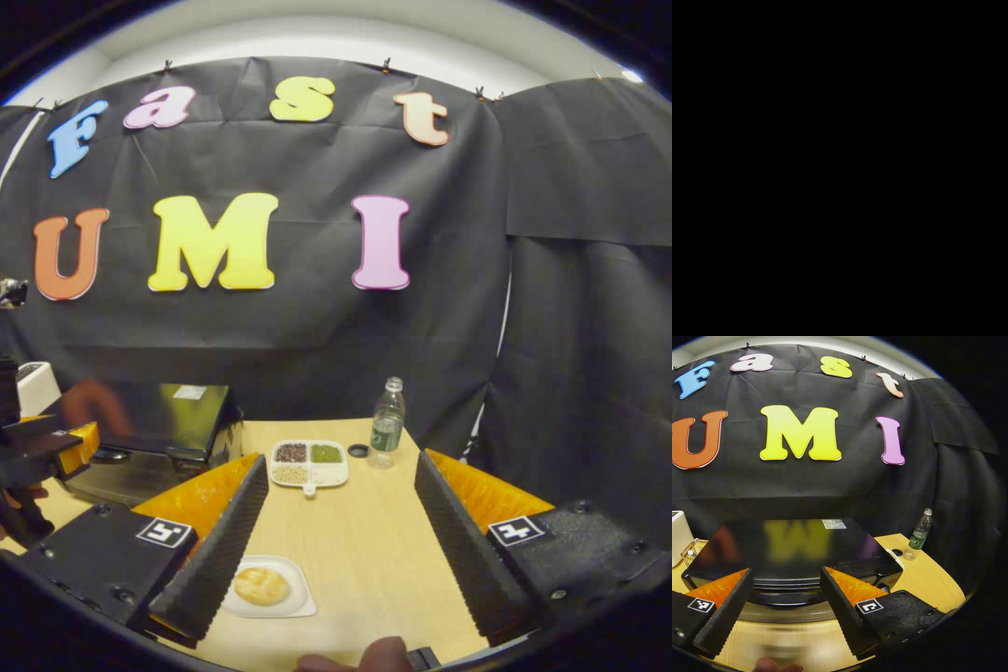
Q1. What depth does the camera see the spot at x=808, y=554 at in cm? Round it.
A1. 19 cm

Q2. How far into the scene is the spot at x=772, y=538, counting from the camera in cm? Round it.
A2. 21 cm

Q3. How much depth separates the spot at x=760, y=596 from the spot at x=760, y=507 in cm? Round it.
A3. 37 cm

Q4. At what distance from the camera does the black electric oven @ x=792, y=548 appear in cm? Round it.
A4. 19 cm

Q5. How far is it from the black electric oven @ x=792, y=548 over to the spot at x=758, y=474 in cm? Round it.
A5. 40 cm

